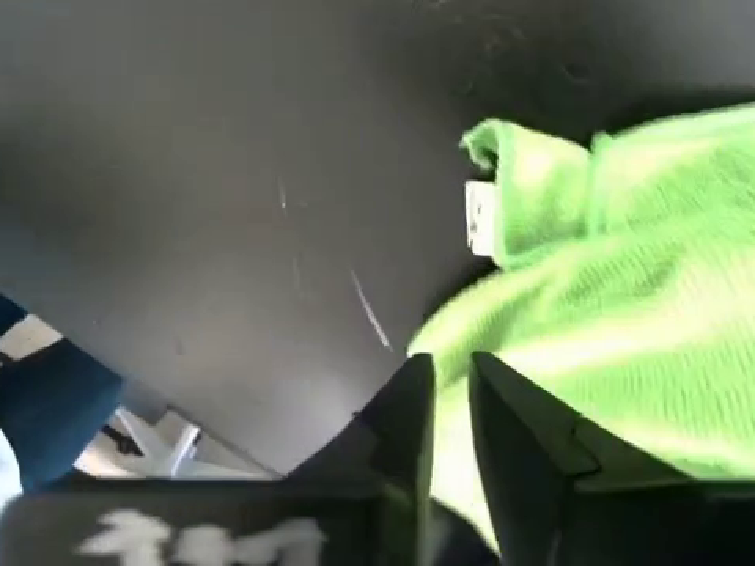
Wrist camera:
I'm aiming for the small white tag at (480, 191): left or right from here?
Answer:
right
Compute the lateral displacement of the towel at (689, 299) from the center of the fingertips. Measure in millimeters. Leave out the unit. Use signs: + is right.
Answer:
60
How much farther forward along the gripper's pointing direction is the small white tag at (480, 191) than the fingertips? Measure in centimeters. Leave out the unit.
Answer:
7.0
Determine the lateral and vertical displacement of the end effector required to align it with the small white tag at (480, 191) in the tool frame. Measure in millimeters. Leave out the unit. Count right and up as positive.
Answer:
15, 26
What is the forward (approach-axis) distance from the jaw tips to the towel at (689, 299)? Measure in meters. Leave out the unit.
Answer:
0.020
